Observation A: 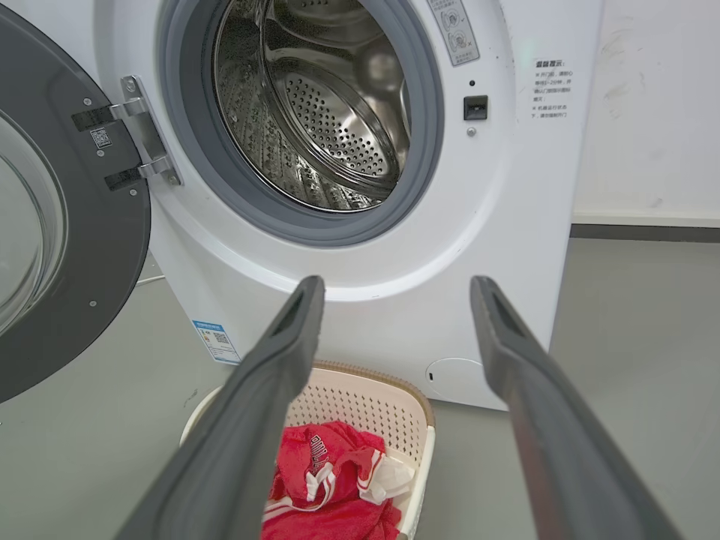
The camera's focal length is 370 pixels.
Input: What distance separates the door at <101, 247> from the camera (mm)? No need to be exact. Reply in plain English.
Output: Maybe 474 mm.
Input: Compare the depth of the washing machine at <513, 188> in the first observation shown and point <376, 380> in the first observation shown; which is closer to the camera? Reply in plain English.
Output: Going with the washing machine at <513, 188> in the first observation shown.
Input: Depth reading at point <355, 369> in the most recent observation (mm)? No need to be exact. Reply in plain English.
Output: It's 530 mm away.
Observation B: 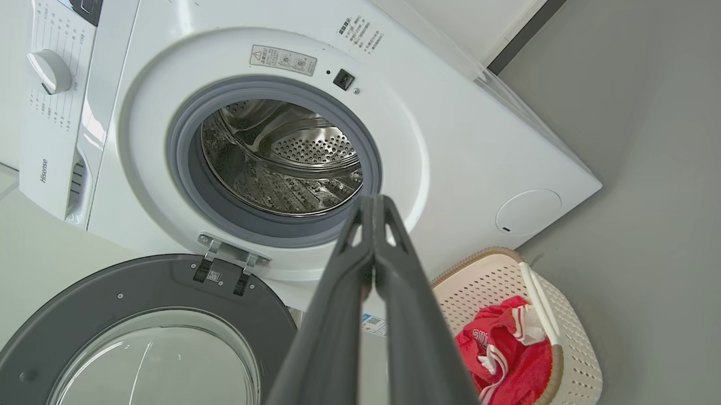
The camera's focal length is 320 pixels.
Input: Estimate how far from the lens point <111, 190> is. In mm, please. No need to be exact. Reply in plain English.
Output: It's roughly 530 mm from the lens.
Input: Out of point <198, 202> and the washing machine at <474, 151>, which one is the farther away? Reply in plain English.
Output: Point <198, 202>.
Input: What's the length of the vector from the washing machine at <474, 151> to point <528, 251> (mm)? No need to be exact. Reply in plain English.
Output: Best guess: 284 mm.
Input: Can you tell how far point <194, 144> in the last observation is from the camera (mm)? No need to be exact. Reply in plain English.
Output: Looks like 529 mm.
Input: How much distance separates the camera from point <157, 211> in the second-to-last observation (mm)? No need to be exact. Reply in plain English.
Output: Depth: 559 mm.
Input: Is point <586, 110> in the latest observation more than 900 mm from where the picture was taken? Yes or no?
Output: no
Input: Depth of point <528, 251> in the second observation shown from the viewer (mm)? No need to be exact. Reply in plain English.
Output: Looks like 629 mm.
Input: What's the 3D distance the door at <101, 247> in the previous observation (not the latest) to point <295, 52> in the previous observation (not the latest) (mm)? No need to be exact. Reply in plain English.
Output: ~514 mm
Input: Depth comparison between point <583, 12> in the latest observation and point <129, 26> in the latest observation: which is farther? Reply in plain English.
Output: The more distant is point <583, 12> in the latest observation.
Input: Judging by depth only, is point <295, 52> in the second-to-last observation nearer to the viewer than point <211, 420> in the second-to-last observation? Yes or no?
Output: no
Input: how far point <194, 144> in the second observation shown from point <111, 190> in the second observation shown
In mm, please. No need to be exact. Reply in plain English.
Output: I'd say 157 mm.
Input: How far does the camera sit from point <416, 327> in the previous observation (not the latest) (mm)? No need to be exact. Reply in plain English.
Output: About 514 mm.
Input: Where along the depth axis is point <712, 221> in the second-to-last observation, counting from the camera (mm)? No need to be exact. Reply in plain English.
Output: Estimated at 795 mm.
